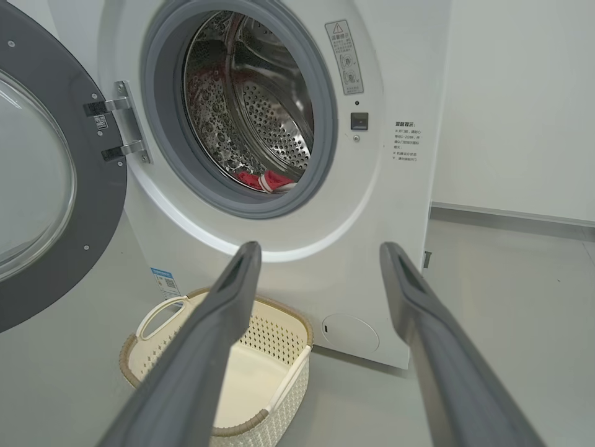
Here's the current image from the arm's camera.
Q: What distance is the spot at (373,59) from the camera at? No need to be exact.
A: 14 inches.
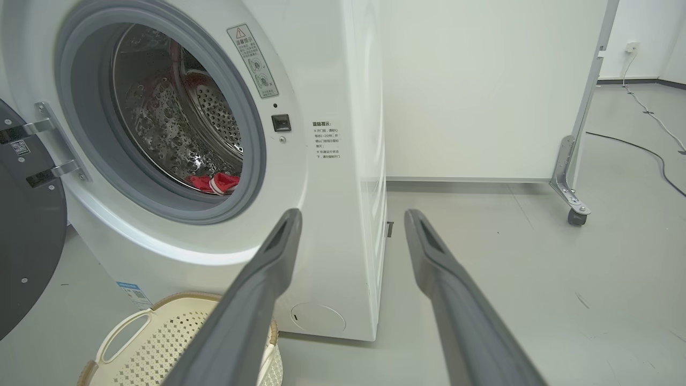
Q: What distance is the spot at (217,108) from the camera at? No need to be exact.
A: 29 inches.
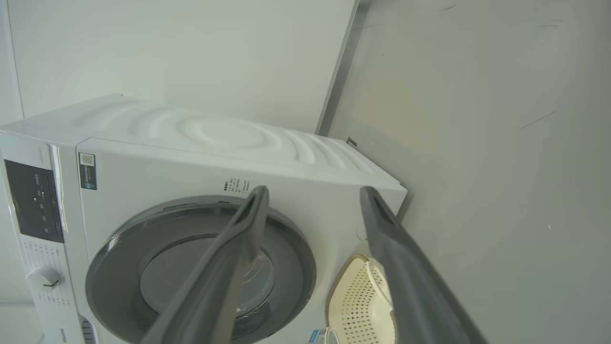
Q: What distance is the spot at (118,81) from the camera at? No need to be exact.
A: 34 inches.
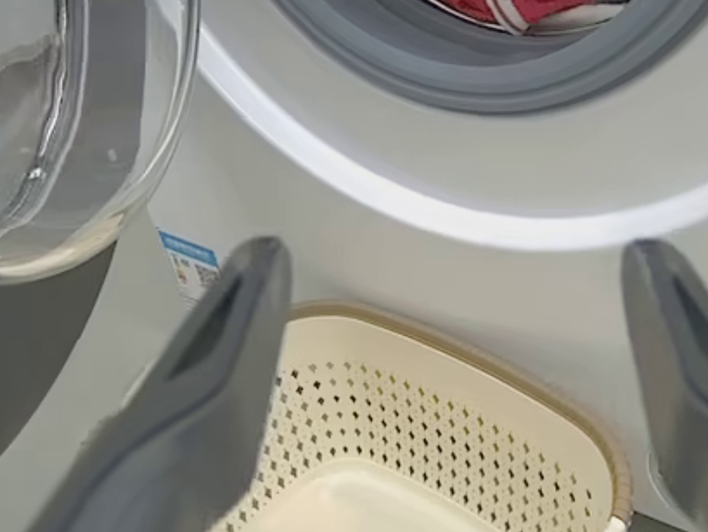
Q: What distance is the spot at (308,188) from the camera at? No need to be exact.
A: 22 inches.
